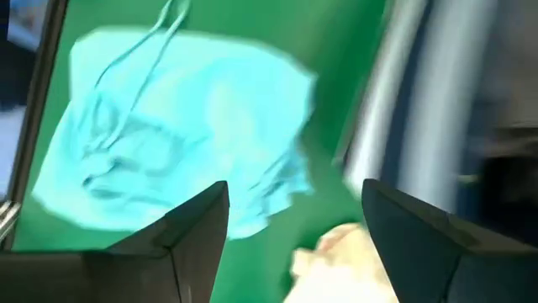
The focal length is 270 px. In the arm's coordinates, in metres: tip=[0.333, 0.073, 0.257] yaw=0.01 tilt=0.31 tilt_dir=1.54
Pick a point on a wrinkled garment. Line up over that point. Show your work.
Wrinkled garment: at (186, 126)
Going straight down, the gripper lands at: (276, 159)
Error right in the image: about -0.103 m
Error up in the image: about 0.037 m
Image right, in the arm's axes = (cos(yaw), sin(yaw)) = (cos(0.01), sin(0.01)) = (1.000, 0.010)
Image up, in the arm's axes = (-sin(yaw), cos(yaw)) = (-0.010, 1.000)
Move = error right * image right + error up * image up = -0.103 * (1.000, 0.010) + 0.037 * (-0.010, 1.000) = (-0.103, 0.036) m
New position = tip + move = (0.333, 0.073) + (-0.103, 0.036) = (0.230, 0.109) m
Length of the move = sqrt((-0.103)^2 + 0.036^2) = 0.109 m
Lined up to begin with (within 0.02 m)? 0.109 >= 0.02, so no
